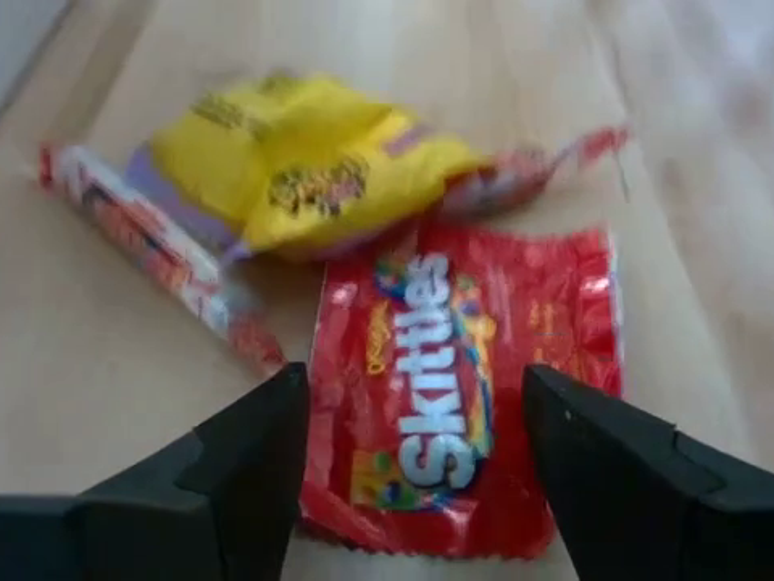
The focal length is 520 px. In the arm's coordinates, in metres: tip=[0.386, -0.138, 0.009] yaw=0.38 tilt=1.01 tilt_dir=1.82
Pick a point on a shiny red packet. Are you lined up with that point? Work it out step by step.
Shiny red packet: pixel (471, 388)
Spot straight below the gripper: (418, 386)
Gap right in the image ~ 0.012 m
Gap up in the image ~ 0.000 m
Image right, in the arm's axes = (cos(yaw), sin(yaw)) = (cos(0.38), sin(0.38)) = (0.929, 0.371)
Image up, in the arm's axes = (-sin(yaw), cos(yaw)) = (-0.371, 0.929)
Move = gap right * image right + gap up * image up = 0.012 * (0.929, 0.371) + 0.000 * (-0.371, 0.929) = (0.011, 0.004) m
Goal = tip + move = (0.386, -0.138) + (0.011, 0.004) = (0.397, -0.134) m
Distance to move = sqrt(0.011**2 + 0.004**2) = 0.012 m
Lined up (within 0.02 m)? 0.012 < 0.02, so yes
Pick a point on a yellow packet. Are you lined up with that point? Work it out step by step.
Yellow packet: pixel (310, 162)
Spot straight below the gripper: (418, 386)
Gap right in the image ~ -0.027 m
Gap up in the image ~ 0.046 m
Image right, in the arm's axes = (cos(yaw), sin(yaw)) = (cos(0.38), sin(0.38)) = (0.929, 0.371)
Image up, in the arm's axes = (-sin(yaw), cos(yaw)) = (-0.371, 0.929)
Move = gap right * image right + gap up * image up = -0.027 * (0.929, 0.371) + 0.046 * (-0.371, 0.929) = (-0.042, 0.033) m
Goal = tip + move = (0.386, -0.138) + (-0.042, 0.033) = (0.344, -0.105) m
Distance to move = sqrt((-0.042)**2 + 0.033**2) = 0.053 m
Lined up (within 0.02 m)? 0.053 >= 0.02, so no
